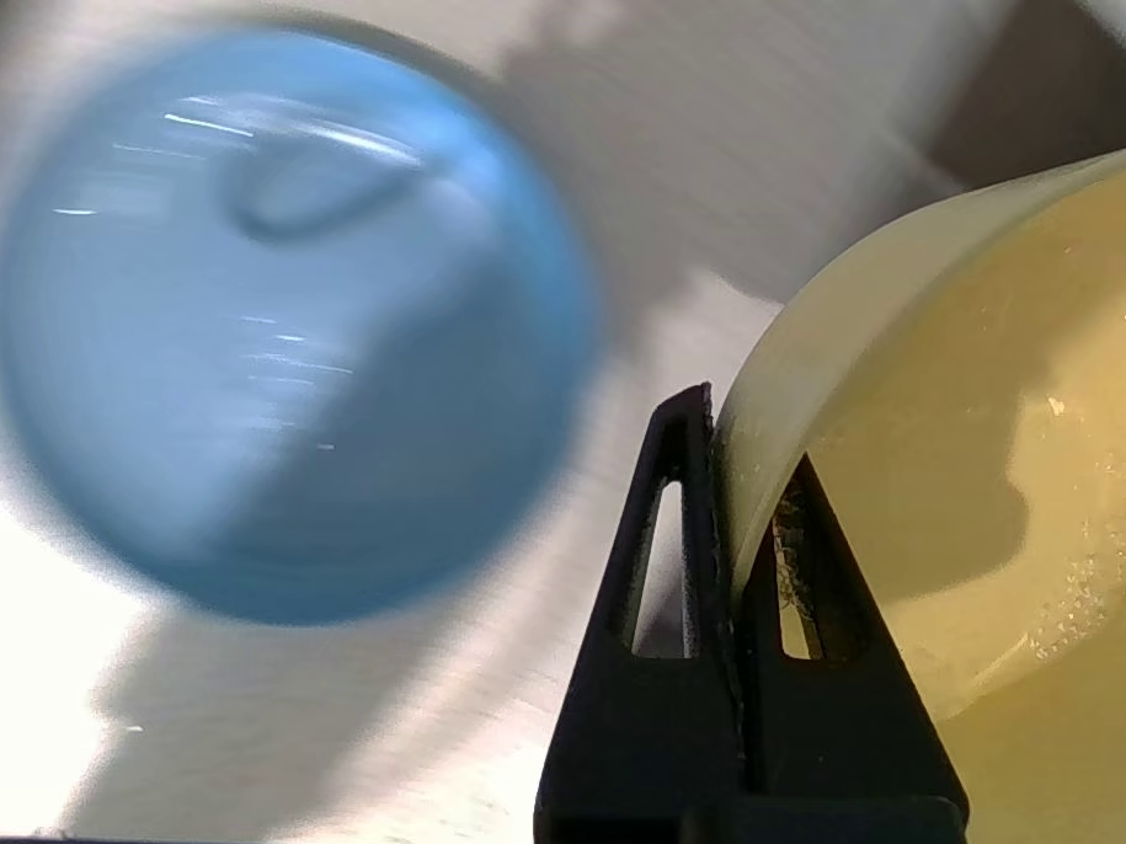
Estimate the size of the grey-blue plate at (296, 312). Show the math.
Actual span ≈ 20.4 cm
Edge pixels: (143, 574), (433, 80)
Apparent span = √((433 - 143)² + (574 - 80)²) = 573 px
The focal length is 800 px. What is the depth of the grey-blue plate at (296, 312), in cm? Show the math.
Distance = focal length · actual span / apparent span = 800 · 20.4 / 573 = 28.5 cm
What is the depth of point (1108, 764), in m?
0.15
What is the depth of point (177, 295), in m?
0.28
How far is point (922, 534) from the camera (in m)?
0.16
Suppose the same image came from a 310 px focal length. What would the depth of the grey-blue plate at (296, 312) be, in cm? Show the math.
Distance = focal length · actual span / apparent span = 310 · 20.4 / 573 = 11.0 cm
